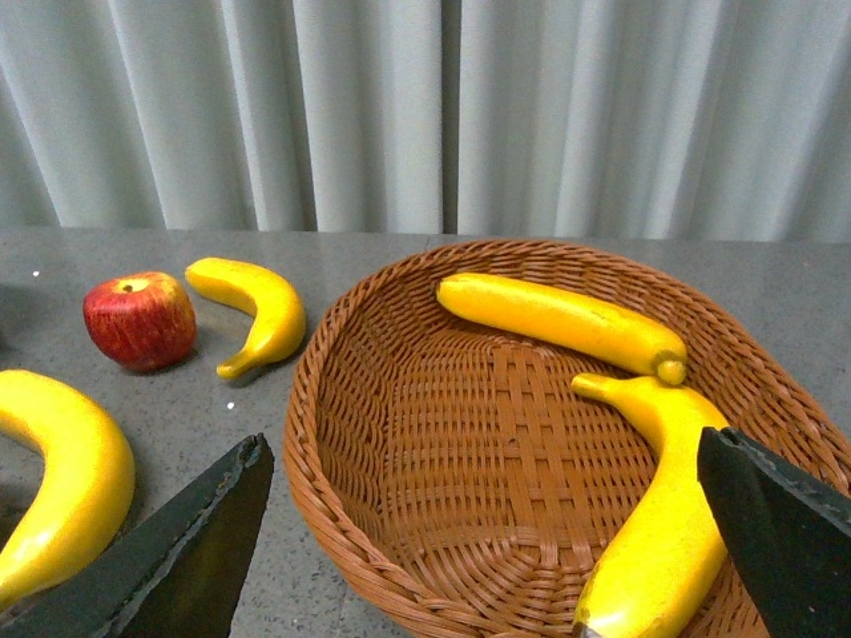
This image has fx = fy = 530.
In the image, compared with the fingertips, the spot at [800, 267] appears higher.
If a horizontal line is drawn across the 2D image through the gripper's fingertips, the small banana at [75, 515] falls below it.
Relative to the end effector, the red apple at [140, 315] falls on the left.
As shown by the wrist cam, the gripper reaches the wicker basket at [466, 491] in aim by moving down.
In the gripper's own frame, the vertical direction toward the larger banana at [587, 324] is down.
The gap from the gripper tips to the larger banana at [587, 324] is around 0.281 metres.
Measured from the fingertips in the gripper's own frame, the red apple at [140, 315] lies 0.205 metres left, 0.106 metres down and 0.240 metres forward.
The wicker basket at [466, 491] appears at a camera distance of 0.280 metres.
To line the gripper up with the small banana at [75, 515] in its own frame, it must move 0.124 metres down.
